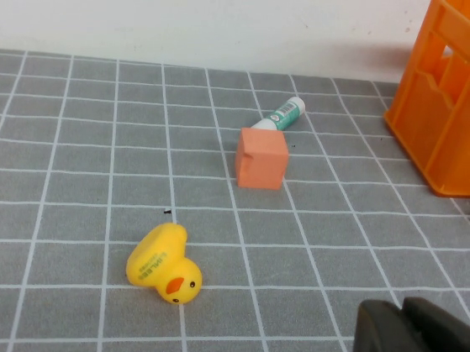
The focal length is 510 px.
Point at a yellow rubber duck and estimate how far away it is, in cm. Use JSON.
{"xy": [163, 263], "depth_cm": 31.7}
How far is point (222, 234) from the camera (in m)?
0.385
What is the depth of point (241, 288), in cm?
34.7
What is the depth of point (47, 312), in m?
0.314
